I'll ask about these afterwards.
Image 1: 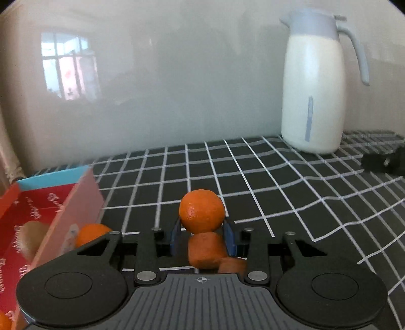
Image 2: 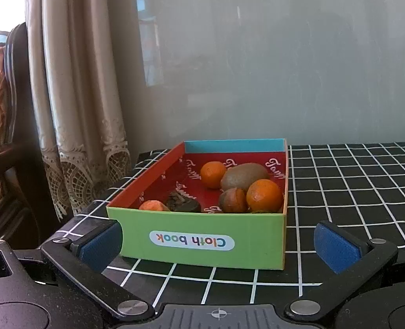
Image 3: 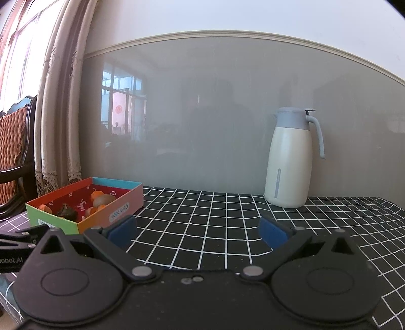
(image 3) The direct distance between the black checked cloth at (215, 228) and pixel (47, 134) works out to 27 inches.
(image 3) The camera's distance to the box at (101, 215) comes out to 10 inches.
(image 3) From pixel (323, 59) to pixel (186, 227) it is 28 inches.
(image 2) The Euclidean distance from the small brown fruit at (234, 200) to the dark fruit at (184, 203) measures 2 inches.
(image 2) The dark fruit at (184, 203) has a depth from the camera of 13 inches.
